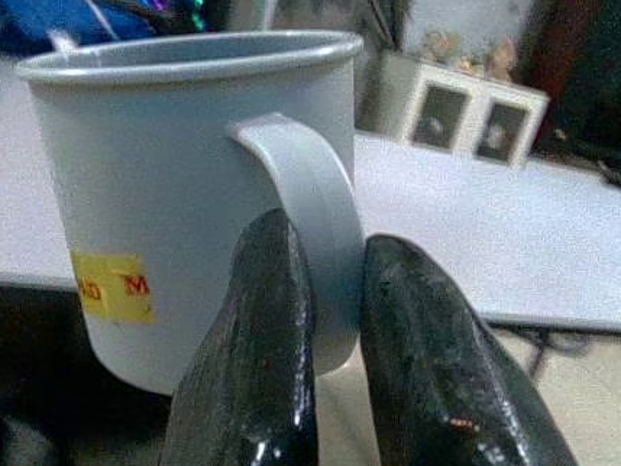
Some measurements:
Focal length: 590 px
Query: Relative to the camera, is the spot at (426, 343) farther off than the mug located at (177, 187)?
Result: No
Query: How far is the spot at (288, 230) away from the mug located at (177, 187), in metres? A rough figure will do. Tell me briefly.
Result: Going straight from the spot at (288, 230) to the mug located at (177, 187) covers 0.03 m.
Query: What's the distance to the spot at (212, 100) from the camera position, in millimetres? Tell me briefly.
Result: Relative to the camera, the spot at (212, 100) sits at a depth of 105 mm.
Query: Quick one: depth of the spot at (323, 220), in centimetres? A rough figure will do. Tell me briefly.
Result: Relative to the camera, the spot at (323, 220) sits at a depth of 9 cm.
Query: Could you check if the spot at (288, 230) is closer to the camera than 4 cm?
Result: No
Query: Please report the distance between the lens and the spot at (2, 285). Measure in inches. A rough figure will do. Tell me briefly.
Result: The camera is separated from the spot at (2, 285) by 11 in.
